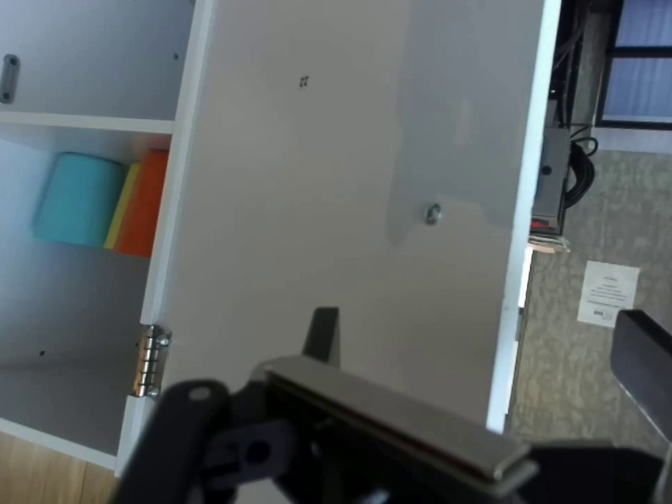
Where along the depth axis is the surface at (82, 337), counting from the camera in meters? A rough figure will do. Approx. 0.58 m
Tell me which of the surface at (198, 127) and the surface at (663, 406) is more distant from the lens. The surface at (198, 127)
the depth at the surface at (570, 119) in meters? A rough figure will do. Approx. 1.86 m
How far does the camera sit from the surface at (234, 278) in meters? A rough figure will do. Approx. 0.31 m
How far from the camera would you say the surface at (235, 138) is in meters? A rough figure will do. Approx. 0.32 m
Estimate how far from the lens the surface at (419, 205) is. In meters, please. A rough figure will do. Approx. 0.27 m
